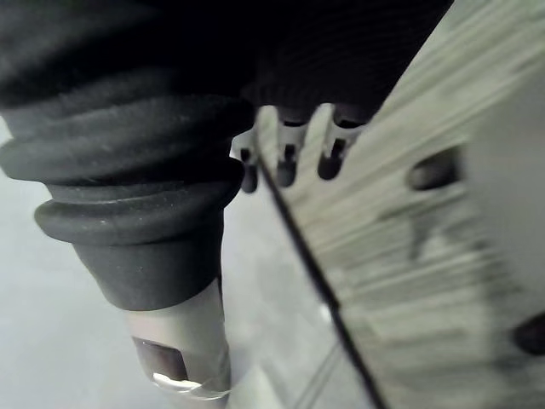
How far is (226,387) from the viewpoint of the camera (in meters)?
0.107

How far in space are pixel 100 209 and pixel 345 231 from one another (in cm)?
62.9

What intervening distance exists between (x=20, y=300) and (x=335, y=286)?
23.97 inches

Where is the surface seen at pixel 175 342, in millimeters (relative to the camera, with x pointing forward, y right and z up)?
(80, -28, -40)

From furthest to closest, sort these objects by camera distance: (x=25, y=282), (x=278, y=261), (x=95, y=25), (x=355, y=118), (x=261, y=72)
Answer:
(x=278, y=261), (x=25, y=282), (x=355, y=118), (x=261, y=72), (x=95, y=25)

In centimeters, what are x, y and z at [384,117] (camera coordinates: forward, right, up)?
(54.7, 25.1, 20.6)

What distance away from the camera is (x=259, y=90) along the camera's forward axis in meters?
0.074

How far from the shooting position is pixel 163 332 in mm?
78

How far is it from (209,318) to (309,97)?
8.1cm

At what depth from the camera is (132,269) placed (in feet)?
0.212

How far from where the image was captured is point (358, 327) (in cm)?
66.1

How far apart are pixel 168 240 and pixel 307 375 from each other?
0.602 metres

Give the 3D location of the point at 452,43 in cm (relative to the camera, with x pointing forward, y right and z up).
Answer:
(46.2, 33.7, 30.9)

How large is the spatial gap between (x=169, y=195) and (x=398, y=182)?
58.1cm

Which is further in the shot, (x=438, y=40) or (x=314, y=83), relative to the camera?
(x=438, y=40)

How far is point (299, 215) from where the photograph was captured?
27.39 inches

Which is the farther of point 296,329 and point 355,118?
point 296,329

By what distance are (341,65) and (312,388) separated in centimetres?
62.4

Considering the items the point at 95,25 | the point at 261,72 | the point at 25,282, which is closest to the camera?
the point at 95,25

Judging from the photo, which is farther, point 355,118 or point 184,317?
point 355,118

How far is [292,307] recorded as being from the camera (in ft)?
2.044

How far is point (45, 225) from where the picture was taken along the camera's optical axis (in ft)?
0.189

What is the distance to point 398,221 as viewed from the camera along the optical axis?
56.5 centimetres
